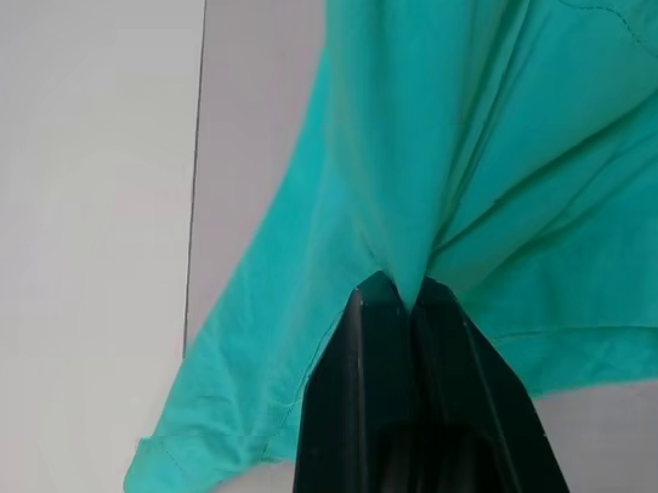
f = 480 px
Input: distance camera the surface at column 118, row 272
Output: 26 cm.
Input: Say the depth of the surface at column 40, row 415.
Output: 25 cm.
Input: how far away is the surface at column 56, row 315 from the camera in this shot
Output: 27 cm.
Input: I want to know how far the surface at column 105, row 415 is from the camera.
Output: 24 cm.
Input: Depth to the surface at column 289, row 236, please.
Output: 18 cm.
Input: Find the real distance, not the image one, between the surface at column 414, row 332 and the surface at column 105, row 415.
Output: 21 cm.
